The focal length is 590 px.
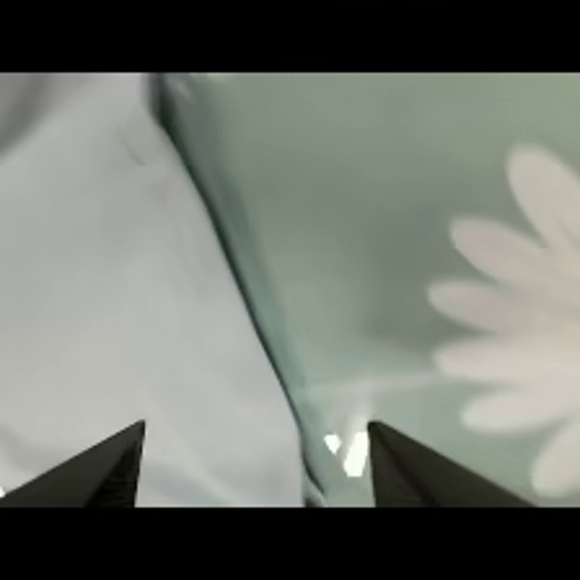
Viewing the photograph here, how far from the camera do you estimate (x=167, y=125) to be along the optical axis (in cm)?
19.9

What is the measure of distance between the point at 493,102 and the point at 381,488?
0.370 ft

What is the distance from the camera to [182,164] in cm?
20.4

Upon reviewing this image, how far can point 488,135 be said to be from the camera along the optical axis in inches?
5.78

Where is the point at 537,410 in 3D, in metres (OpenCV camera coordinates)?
(0.083, 0.026, 0.174)

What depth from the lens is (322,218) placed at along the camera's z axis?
183 millimetres

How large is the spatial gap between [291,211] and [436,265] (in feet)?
0.158

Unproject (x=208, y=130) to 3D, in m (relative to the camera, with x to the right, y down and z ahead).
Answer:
(-0.014, -0.062, 0.192)

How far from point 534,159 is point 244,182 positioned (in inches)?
3.40

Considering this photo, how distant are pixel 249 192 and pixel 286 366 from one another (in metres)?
0.067

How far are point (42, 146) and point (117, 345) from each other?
0.300 feet

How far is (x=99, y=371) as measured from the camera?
29.1cm

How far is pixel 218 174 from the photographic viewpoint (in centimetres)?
19.7

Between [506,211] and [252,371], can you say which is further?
[252,371]

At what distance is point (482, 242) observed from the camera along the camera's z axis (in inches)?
6.27

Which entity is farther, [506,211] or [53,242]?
[53,242]

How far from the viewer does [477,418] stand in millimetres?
186

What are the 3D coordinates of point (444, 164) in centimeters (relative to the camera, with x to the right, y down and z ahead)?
(5.0, -4.1, 15.6)

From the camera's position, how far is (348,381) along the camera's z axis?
0.685ft

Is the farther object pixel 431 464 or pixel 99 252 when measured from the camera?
pixel 99 252

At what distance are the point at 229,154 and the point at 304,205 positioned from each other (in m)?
0.030
